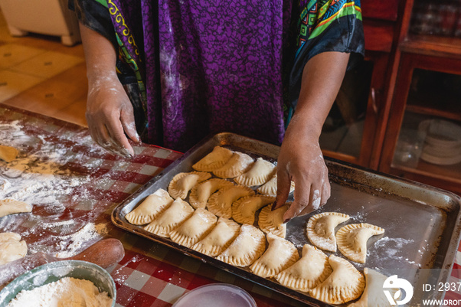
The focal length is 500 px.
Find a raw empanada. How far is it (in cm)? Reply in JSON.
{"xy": [306, 270], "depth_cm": 89.6}
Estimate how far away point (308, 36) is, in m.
1.038
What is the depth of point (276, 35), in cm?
108.1
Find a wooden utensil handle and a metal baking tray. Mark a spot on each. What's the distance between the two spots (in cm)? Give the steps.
Wooden utensil handle: at (102, 253), depth ≈ 84.9 cm
Metal baking tray: at (369, 203), depth ≈ 105.5 cm
Offset across the image ≈ 50.6 cm
Depth offset = 105.5 - 84.9 = 20.6 cm
Total distance = √(offset across the image² + depth offset²) = √(50.6² + 20.6²) = 54.6 cm
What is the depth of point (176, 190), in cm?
111.2
